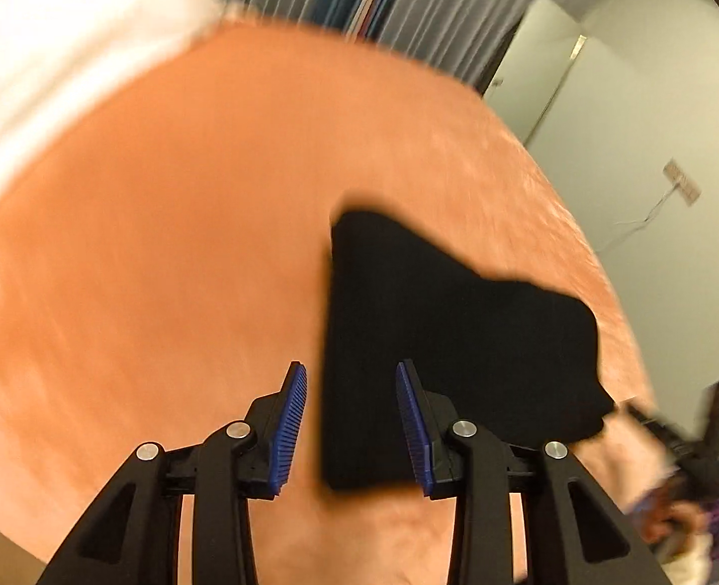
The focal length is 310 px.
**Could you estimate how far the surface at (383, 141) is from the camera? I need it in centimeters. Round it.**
Approximately 51 centimeters.

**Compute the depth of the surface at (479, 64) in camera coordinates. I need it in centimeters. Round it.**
About 153 centimeters from the camera.

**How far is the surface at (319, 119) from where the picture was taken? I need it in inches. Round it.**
I'd say 19 inches.

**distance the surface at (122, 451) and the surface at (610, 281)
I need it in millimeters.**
About 1810 millimeters.

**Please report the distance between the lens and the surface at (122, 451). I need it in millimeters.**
The depth is 142 millimeters.

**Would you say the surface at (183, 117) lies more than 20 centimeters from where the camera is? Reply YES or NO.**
YES

